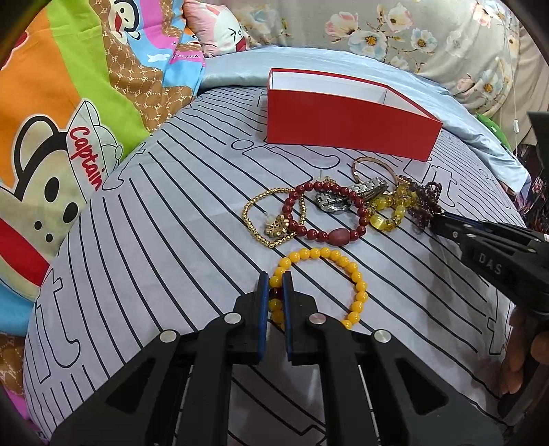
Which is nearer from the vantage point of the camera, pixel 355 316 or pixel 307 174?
pixel 355 316

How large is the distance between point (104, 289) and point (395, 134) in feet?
1.09

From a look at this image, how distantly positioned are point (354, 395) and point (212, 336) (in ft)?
0.16

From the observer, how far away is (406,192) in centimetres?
17.6

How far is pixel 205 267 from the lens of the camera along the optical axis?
0.440 feet

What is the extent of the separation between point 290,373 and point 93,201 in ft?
0.81

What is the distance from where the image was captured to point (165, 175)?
19.2 cm

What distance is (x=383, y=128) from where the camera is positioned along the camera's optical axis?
20.8 centimetres

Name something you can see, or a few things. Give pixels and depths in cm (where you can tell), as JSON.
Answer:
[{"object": "red bead bracelet", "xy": [338, 237]}, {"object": "yellow bead bracelet", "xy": [347, 266]}, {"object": "grey striped sheet", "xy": [154, 240], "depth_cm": 14.4}, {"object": "gold bead chain", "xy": [254, 209]}, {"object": "red box", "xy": [343, 127], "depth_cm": 21.2}, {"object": "silver watch", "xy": [367, 187], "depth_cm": 17.0}]

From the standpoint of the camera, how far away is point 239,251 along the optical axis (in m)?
0.14

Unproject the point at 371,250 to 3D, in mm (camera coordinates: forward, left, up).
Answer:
(147, -73, -21)

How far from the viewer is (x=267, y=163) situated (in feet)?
0.68

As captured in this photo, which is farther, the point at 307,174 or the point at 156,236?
the point at 307,174

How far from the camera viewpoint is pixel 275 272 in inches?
5.19

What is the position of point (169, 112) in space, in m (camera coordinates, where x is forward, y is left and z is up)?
(0.346, 0.212, 0.224)

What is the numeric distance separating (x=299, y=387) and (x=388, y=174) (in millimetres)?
220

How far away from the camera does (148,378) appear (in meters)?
0.04

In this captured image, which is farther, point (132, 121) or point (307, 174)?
point (132, 121)
